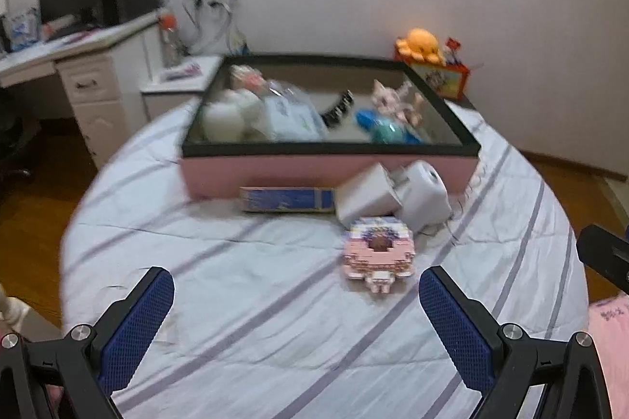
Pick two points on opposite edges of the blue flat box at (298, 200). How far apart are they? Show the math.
Physical size ≈ 7.9 cm
Opposite edges: (241, 199), (334, 201)
Size in pixels = √((334 − 241)² + (201 − 199)²) = 93 px
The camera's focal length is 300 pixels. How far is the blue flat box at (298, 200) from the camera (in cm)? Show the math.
Depth = focal length × physical size ÷ size in pixels = 300 × 7.9 ÷ 93 = 25.5 cm
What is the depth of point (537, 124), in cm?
137.1
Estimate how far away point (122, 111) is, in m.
1.007
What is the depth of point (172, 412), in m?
0.127
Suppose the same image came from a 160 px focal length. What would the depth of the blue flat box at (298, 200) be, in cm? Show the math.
Depth = focal length × physical size ÷ size in pixels = 160 × 7.9 ÷ 93 = 13.6 cm
